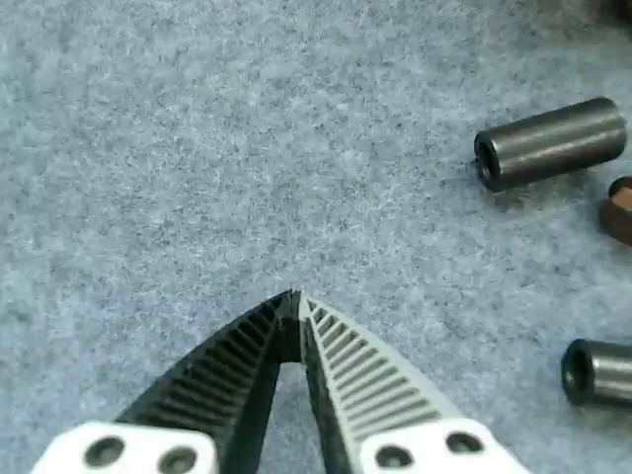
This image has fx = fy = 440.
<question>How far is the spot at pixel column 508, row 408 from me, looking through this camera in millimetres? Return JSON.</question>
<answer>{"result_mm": 122}</answer>
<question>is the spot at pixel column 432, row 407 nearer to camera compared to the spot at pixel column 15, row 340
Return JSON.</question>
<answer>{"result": true}</answer>
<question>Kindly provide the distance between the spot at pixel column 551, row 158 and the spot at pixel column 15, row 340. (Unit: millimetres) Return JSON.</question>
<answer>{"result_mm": 162}</answer>
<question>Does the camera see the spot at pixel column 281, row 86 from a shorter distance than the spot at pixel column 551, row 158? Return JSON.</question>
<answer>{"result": false}</answer>
